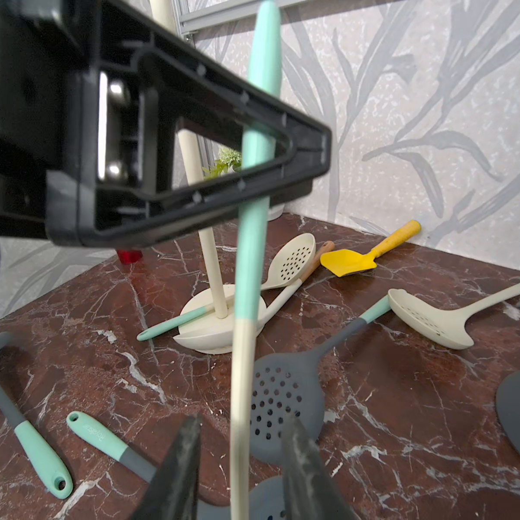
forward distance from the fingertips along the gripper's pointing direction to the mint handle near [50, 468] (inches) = 5
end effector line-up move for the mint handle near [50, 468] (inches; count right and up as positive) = -8, -9
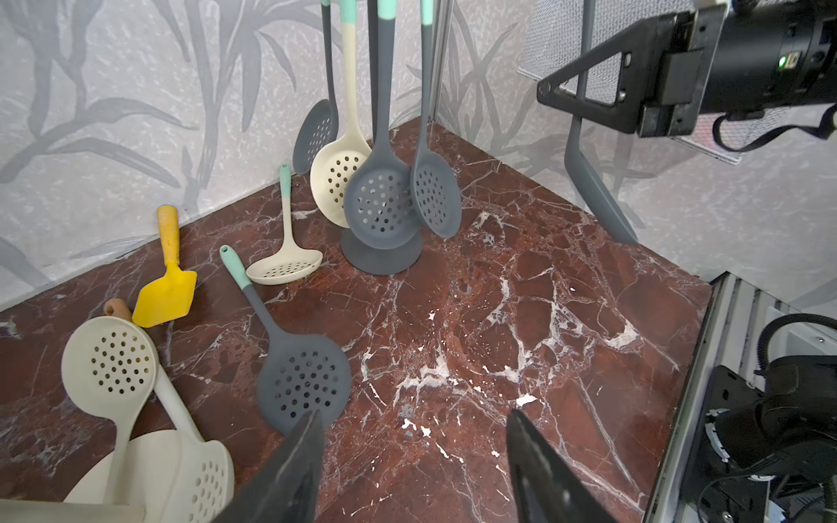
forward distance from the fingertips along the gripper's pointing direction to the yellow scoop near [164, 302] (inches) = 10
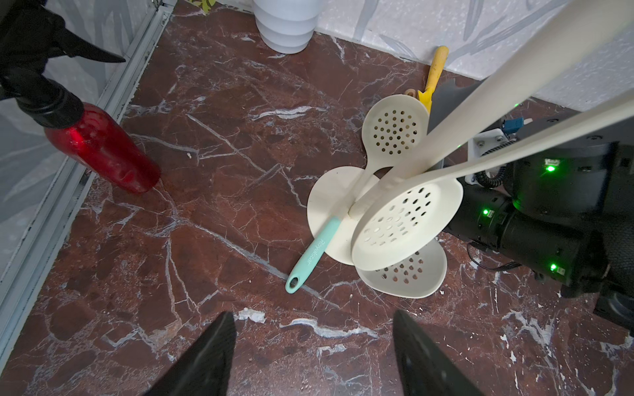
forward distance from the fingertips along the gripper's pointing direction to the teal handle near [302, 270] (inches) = 6
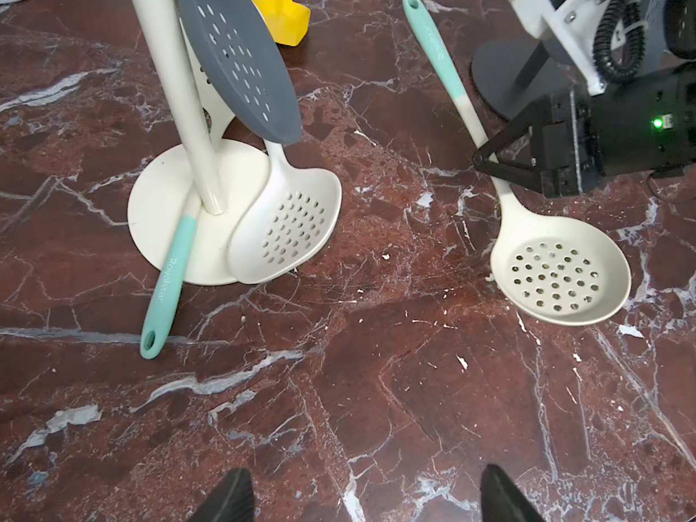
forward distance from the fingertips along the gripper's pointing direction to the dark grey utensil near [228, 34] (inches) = 7
